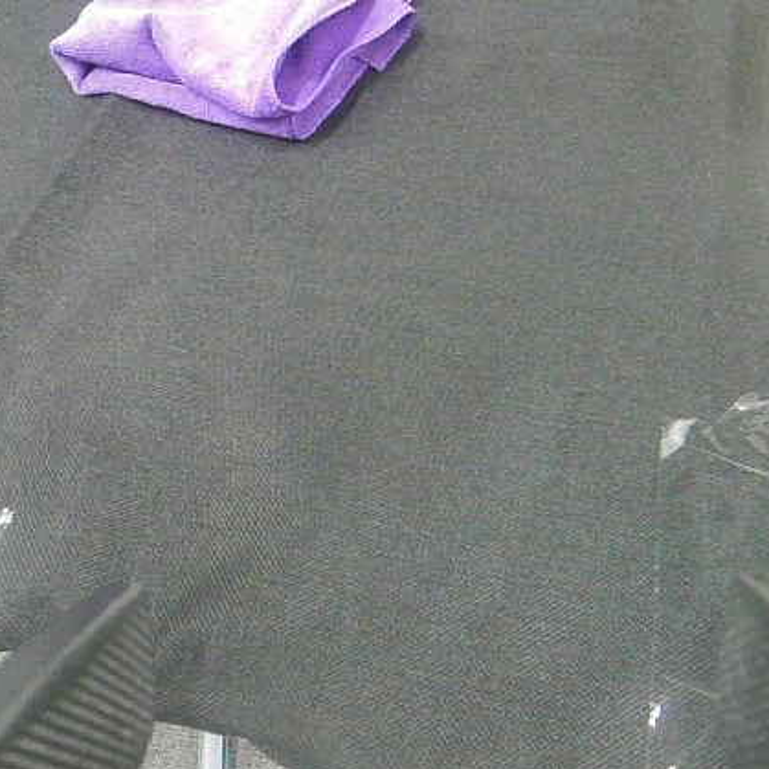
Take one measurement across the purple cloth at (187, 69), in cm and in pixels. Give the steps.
True span ~ 16.4 cm
Edge pixels: (63, 69), (364, 69)
Apparent span = 364 - 63 = 301 px
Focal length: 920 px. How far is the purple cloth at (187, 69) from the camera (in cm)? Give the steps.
Distance from the camera = focal length * true span / apparent span = 920 * 16.4 / 301 = 50.1 cm
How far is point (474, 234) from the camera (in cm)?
44.7
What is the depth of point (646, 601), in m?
0.341
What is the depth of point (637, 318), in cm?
41.4
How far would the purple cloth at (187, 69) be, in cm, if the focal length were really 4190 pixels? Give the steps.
Distance from the camera = focal length * true span / apparent span = 4190 * 16.4 / 301 = 228.3 cm
